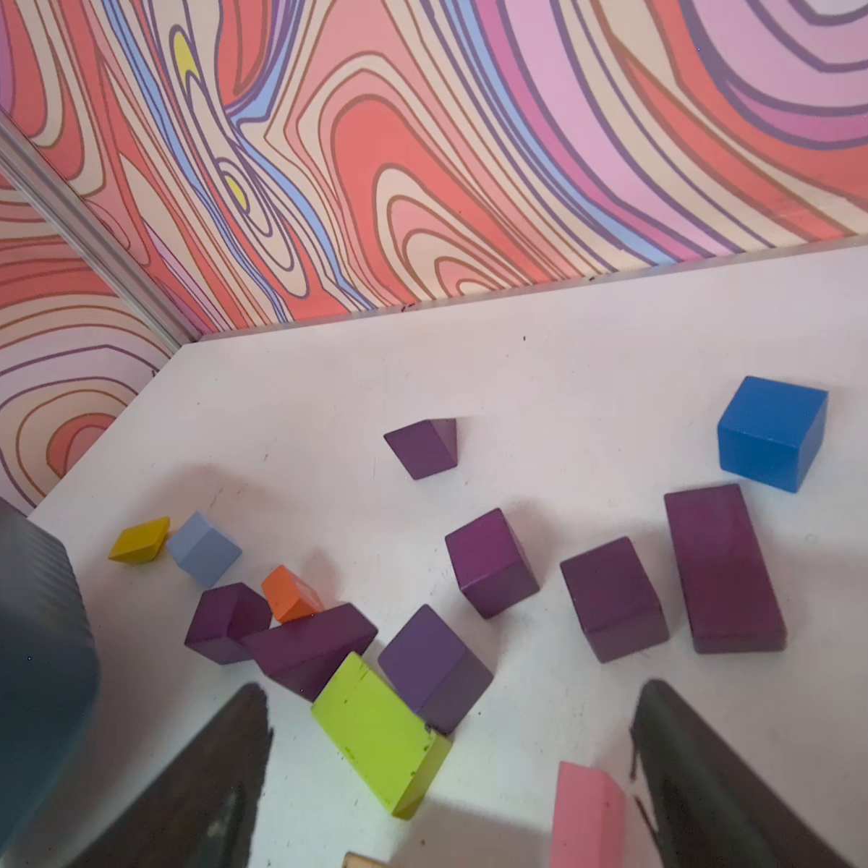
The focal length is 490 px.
Projected onto the approach axis, the distance from the fingertips to the lime-green block seen at (394, 749) comes to 2.4 inches.
Projected onto the approach axis, the distance from the fingertips to the purple cube seen at (615, 601) comes to 2.9 inches.
Projected onto the approach axis, the distance from the fingertips to the blue cube seen at (775, 414) comes to 4.7 inches.
The left-right offset of the blue cube seen at (775, 414) with respect to the end effector is 5.2 inches right.
